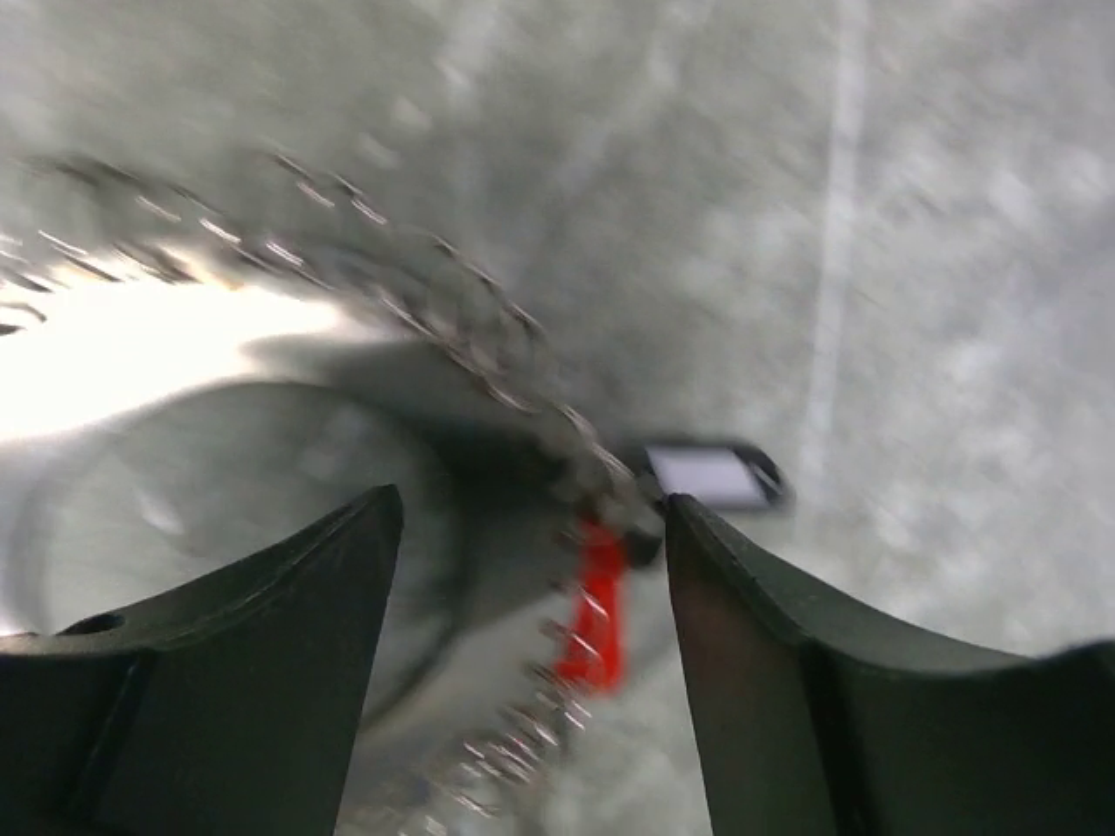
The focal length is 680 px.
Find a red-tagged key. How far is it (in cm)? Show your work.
Pixel: (589, 662)
Edge pixels: (585, 688), (614, 539)
Span in the image = sqrt((614 - 585)**2 + (688 - 539)**2) = 152 px
Physical span ~ 4.2 cm
Depth = focal length * physical span / span in the image = 680 * 4.2 / 152 = 18.8 cm
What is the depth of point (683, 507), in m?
0.132
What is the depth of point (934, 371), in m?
0.215
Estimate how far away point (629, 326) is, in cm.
16.9
